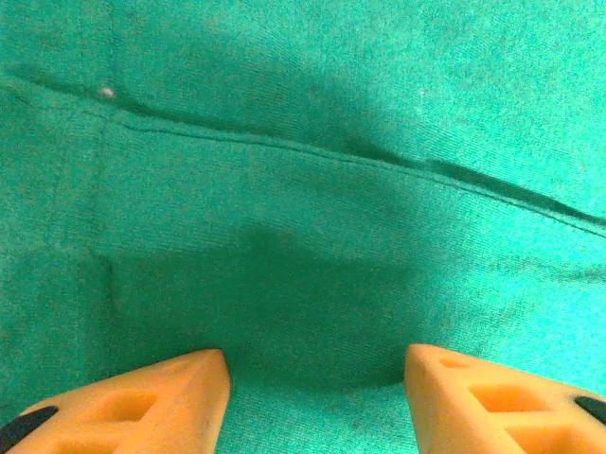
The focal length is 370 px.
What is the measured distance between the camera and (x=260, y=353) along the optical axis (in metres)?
0.09

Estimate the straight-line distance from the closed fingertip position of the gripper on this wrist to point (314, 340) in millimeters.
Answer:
6

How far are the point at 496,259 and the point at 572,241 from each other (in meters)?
0.02

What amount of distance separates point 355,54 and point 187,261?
0.07 m

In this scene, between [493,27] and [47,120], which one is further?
[493,27]

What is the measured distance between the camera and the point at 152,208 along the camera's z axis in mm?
83

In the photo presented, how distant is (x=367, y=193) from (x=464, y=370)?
0.04 m

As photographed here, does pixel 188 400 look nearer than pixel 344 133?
Yes

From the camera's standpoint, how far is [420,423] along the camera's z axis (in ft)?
0.27

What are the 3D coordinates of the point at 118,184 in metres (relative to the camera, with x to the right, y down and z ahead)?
(-0.042, -0.009, 0.081)

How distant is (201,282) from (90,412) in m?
0.03

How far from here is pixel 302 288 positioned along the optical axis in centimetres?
9.2

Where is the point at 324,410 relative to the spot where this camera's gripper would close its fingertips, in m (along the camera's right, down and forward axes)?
(0.003, 0.014, 0.003)

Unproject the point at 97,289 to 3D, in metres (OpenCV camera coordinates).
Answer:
(-0.047, 0.014, 0.083)

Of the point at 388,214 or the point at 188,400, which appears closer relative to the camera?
the point at 188,400

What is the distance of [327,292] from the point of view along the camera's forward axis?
0.303 feet

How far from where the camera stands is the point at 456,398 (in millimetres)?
65

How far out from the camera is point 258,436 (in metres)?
0.09

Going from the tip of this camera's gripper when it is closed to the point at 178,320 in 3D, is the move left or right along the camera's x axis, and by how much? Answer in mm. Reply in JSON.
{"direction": "left", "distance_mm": 32}

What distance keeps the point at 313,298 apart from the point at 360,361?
0.02 m

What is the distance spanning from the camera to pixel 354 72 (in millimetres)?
91

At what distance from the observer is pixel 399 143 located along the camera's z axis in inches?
3.67

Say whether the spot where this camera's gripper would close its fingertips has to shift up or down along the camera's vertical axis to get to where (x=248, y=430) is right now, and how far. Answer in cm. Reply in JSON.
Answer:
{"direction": "down", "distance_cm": 1.8}

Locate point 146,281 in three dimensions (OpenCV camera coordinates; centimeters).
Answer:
(-3.7, 1.2, 8.5)

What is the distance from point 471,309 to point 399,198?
36mm
